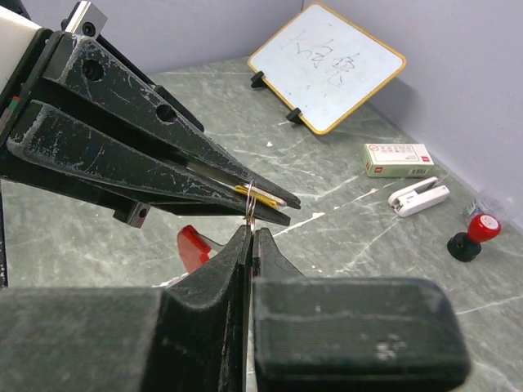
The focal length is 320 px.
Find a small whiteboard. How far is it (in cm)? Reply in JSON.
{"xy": [327, 66], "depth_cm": 64.9}
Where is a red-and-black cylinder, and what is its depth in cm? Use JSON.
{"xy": [473, 235], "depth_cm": 44.5}
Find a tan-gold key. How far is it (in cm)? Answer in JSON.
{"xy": [260, 195], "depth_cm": 15.9}
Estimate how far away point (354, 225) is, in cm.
50.1
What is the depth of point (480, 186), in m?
0.58
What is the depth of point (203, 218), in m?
0.49
